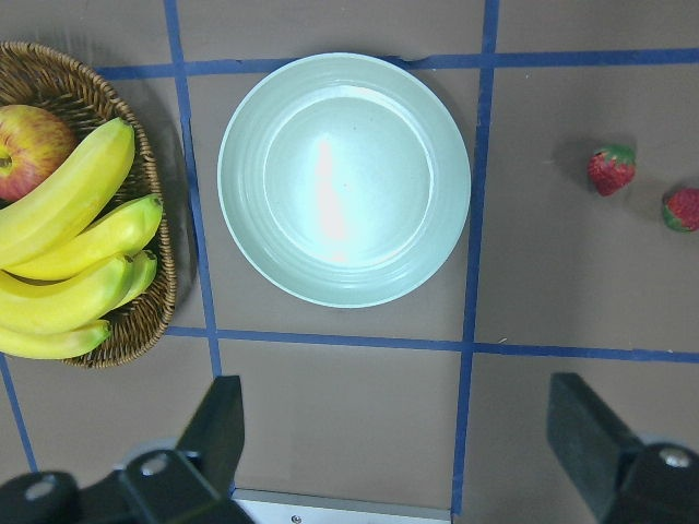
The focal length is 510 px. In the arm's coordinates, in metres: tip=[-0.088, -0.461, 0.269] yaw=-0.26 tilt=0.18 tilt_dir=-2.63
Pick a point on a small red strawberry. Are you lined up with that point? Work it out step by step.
Small red strawberry: at (613, 163)
Where the gripper would land: (421, 201)
Offset right in the image ≈ 0.133 m
Offset up in the image ≈ 0.033 m
Image right, in the arm's axes = (cos(yaw), sin(yaw)) = (cos(-0.26), sin(-0.26)) = (0.966, -0.257)
Image up, in the arm's axes = (-sin(yaw), cos(yaw)) = (0.257, 0.966)
Move = offset right × image right + offset up × image up = 0.133 × (0.966, -0.257) + 0.033 × (0.257, 0.966) = (0.137, -0.002) m
New position = tip + move = (-0.088, -0.461) + (0.137, -0.002) = (0.049, -0.463) m
Distance to move = √(0.137² + (-0.002)²) = 0.137 m
Lined up (within 0.02 m)? 0.137 ≥ 0.02, so no
